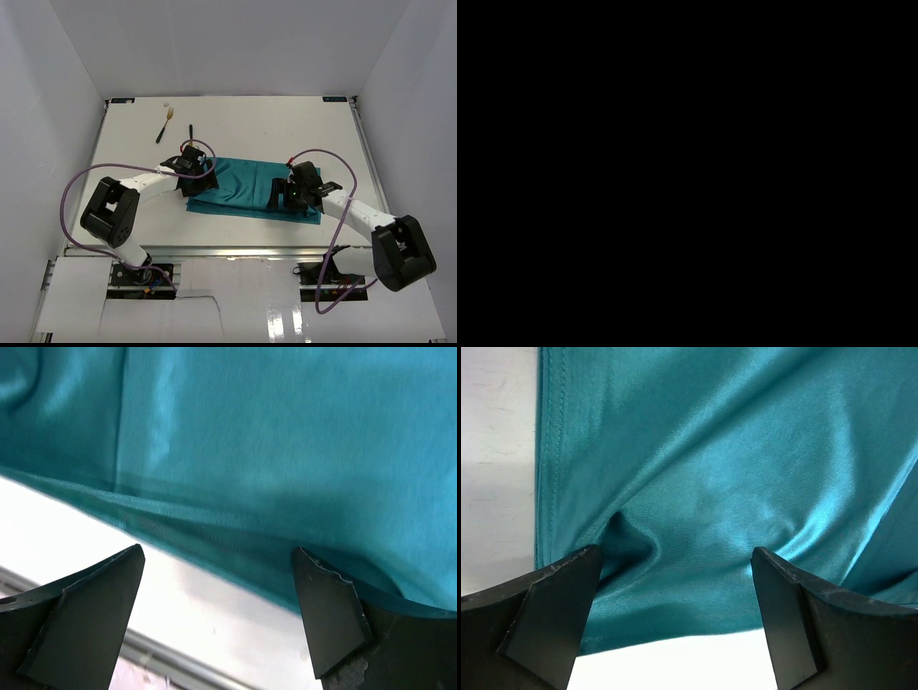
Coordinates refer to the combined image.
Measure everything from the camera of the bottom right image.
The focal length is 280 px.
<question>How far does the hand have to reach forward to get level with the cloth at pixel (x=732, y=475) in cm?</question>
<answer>4.0 centimetres</answer>
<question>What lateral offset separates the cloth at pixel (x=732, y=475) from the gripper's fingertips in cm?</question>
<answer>right: 3.3 centimetres</answer>
